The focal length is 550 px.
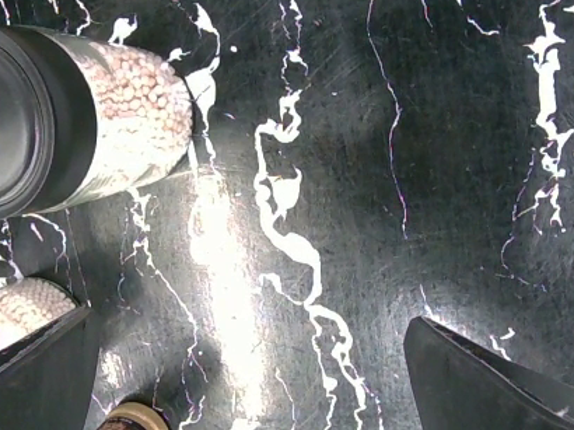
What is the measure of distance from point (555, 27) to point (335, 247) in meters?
0.124

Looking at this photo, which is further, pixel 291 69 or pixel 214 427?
pixel 214 427

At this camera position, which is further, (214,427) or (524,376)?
(214,427)

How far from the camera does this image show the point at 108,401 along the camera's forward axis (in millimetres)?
303

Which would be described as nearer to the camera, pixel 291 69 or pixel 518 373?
pixel 518 373

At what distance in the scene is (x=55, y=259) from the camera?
294 millimetres

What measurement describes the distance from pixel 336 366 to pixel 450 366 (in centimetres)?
16.0

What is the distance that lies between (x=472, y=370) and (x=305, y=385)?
18.2 centimetres

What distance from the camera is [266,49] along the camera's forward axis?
0.250m

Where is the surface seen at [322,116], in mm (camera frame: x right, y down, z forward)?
(16, -43, 249)

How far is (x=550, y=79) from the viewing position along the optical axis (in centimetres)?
22.7

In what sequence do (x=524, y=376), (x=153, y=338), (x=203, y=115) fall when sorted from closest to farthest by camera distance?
1. (x=524, y=376)
2. (x=203, y=115)
3. (x=153, y=338)

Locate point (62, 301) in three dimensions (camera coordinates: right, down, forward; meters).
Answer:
(-0.122, 0.047, 0.288)

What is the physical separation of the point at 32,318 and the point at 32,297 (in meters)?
0.014

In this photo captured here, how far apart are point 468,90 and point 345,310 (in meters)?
0.111

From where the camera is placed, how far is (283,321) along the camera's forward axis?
0.270m

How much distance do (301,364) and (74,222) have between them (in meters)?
0.141

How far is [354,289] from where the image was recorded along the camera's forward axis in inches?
10.23

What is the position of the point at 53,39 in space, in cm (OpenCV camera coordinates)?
(-7.6, -5.7, 17.9)

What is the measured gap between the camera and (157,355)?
0.953 feet

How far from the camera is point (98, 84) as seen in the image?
18.5 centimetres

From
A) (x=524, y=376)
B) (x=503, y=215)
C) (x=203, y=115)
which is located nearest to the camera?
(x=524, y=376)

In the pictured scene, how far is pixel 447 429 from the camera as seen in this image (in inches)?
4.57
